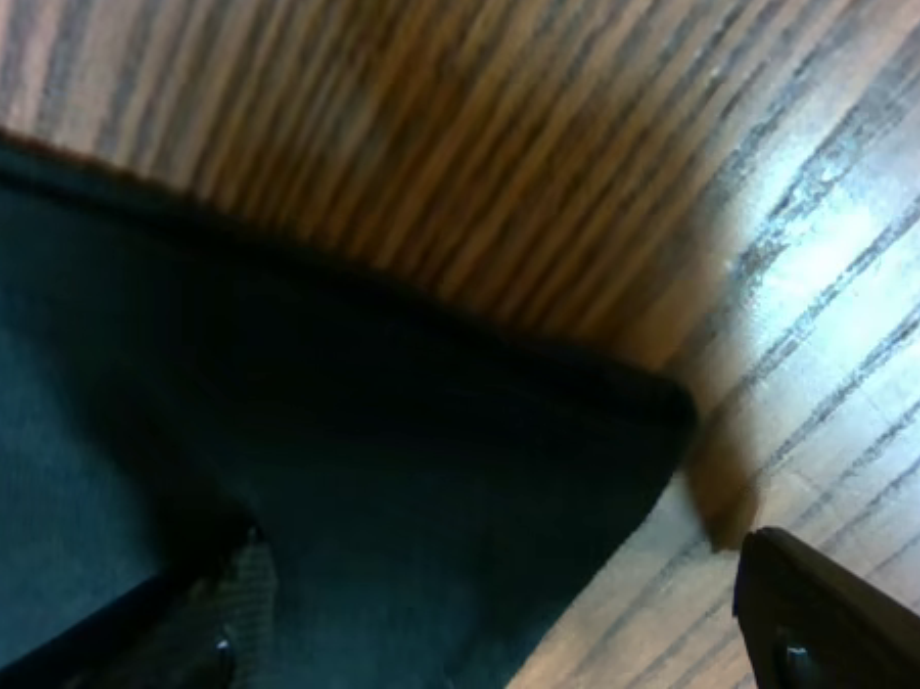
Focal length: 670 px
vertical offset, wrist-cam image, gripper line to the black cloth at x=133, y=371 Up: 3.2 centimetres
What side-to-side motion aligns the claw with the black cloth? Left: 4.4 centimetres
